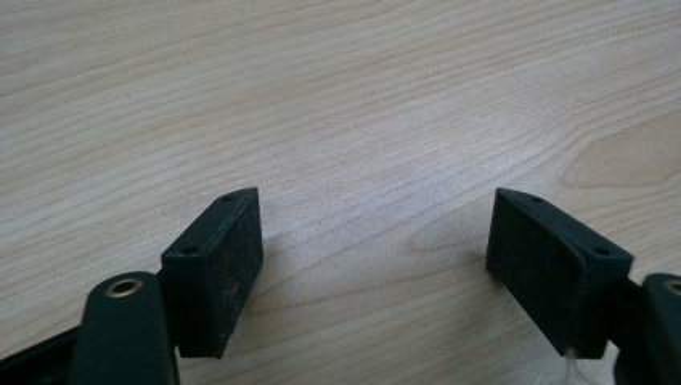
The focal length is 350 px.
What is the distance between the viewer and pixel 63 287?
0.10 m

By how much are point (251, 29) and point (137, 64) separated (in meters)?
0.05

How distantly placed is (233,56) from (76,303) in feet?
0.36

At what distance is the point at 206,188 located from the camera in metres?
0.12

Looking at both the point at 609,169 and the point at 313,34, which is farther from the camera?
the point at 313,34

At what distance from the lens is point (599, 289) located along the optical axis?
62mm

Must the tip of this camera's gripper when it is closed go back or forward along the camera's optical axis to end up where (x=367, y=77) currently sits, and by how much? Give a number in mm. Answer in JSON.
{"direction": "forward", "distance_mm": 32}

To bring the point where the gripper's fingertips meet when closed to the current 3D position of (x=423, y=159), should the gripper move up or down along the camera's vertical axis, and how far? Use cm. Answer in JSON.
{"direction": "up", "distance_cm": 1.9}

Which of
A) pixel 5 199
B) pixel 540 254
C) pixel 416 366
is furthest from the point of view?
pixel 5 199

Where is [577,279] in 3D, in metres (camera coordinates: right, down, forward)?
(0.043, 0.016, 0.063)

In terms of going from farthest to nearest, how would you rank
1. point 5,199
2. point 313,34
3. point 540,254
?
point 313,34, point 5,199, point 540,254

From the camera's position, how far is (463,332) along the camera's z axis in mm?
97

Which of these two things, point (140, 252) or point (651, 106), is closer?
point (140, 252)

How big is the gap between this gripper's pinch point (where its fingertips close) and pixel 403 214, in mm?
11

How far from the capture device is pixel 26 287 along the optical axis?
0.10 metres

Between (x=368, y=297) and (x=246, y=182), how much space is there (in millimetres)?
57

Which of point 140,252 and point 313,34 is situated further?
point 313,34

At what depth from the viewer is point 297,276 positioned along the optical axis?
0.346 feet

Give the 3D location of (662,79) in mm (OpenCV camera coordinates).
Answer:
(133, -47, 143)

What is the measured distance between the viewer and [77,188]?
0.12 meters

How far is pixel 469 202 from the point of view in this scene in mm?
116

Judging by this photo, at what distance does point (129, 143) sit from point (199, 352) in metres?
0.10

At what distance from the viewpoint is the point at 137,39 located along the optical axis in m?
0.16

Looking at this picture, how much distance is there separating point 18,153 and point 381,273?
14.0 cm

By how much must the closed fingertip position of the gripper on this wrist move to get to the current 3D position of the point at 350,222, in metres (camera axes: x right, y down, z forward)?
(-0.006, 0.002, 0.000)

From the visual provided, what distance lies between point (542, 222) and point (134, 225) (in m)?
0.12

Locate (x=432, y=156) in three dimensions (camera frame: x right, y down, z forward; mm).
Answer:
(33, -13, 126)
